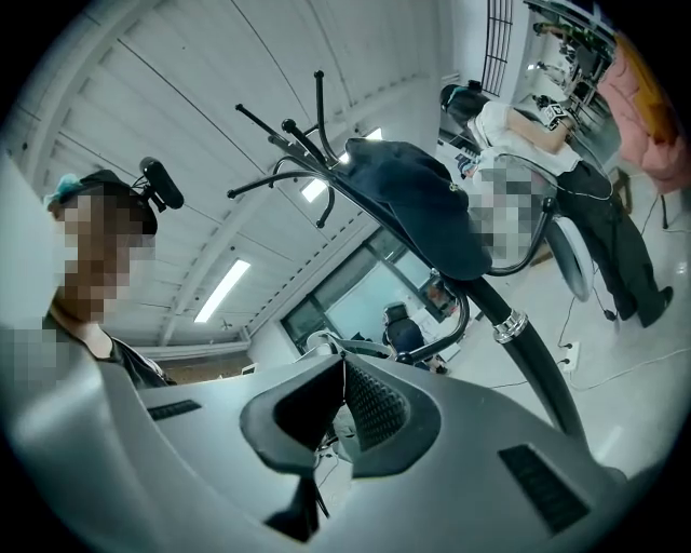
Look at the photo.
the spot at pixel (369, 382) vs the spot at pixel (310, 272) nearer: The spot at pixel (369, 382)
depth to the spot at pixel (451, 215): 0.15 m
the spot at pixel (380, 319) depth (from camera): 3.06 m
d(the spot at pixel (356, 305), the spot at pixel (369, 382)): 3.24 m
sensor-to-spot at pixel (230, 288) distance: 1.81 m
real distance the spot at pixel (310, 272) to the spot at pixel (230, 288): 1.65 m
